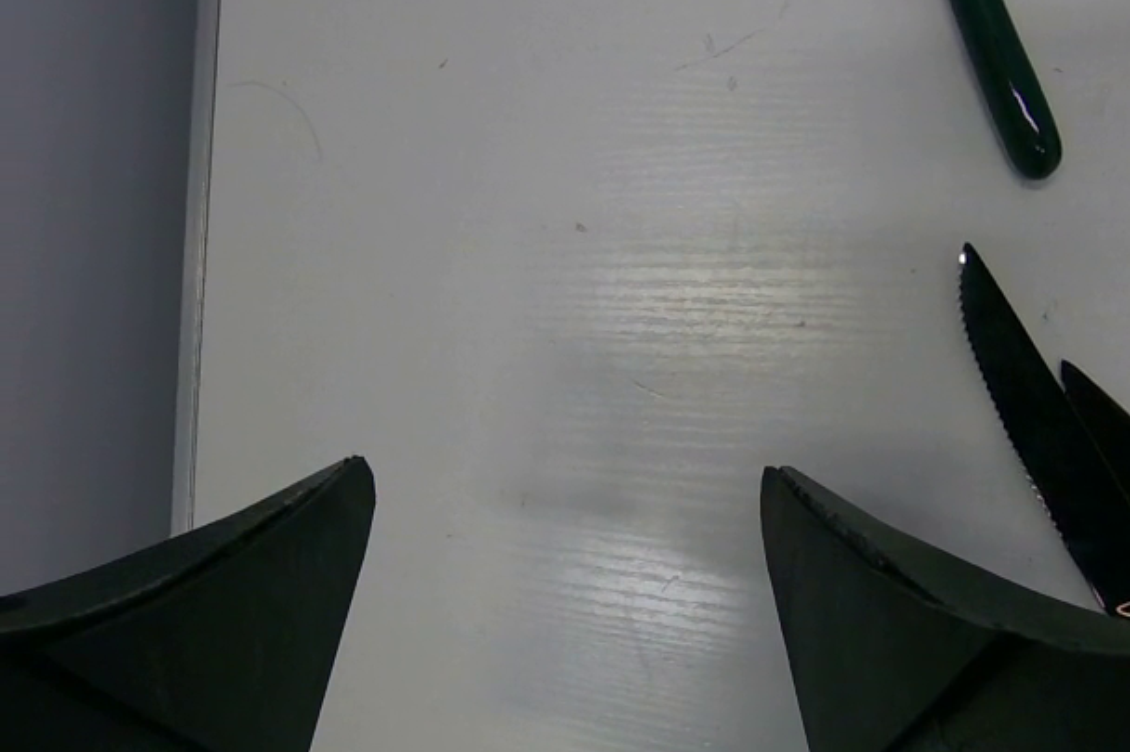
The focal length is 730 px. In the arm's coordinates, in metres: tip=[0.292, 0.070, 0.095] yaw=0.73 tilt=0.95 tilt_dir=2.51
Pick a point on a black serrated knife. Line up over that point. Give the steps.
Black serrated knife: pixel (1104, 535)
Going straight down, the gripper lands at: (649, 459)
Offset right in the picture ≈ 0.127 m
Offset up in the picture ≈ -0.017 m
Picture right, in the arm's axes = (cos(yaw), sin(yaw)) = (cos(0.73), sin(0.73)) = (0.745, 0.667)
Picture up, in the arm's axes = (-sin(yaw), cos(yaw)) = (-0.667, 0.745)
Move = offset right * picture right + offset up * picture up = 0.127 * (0.745, 0.667) + (-0.017) * (-0.667, 0.745) = (0.106, 0.072) m
New position = tip + move = (0.292, 0.070) + (0.106, 0.072) = (0.398, 0.142) m
Length of the move = sqrt(0.106^2 + 0.072^2) = 0.128 m
Lined up before moving (within 0.02 m)? 0.128 >= 0.02, so no
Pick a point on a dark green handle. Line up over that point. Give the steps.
Dark green handle: pixel (1010, 84)
Going straight down, the gripper lands at: (649, 459)
Offset right in the picture ≈ 0.102 m
Offset up in the picture ≈ 0.106 m
Picture right, in the arm's axes = (cos(yaw), sin(yaw)) = (cos(0.73), sin(0.73)) = (0.745, 0.667)
Picture up, in the arm's axes = (-sin(yaw), cos(yaw)) = (-0.667, 0.745)
Move = offset right * picture right + offset up * picture up = 0.102 * (0.745, 0.667) + 0.106 * (-0.667, 0.745) = (0.005, 0.147) m
New position = tip + move = (0.292, 0.070) + (0.005, 0.147) = (0.297, 0.217) m
Length of the move = sqrt(0.005^2 + 0.147^2) = 0.147 m
Lined up before moving (within 0.02 m)? 0.147 >= 0.02, so no
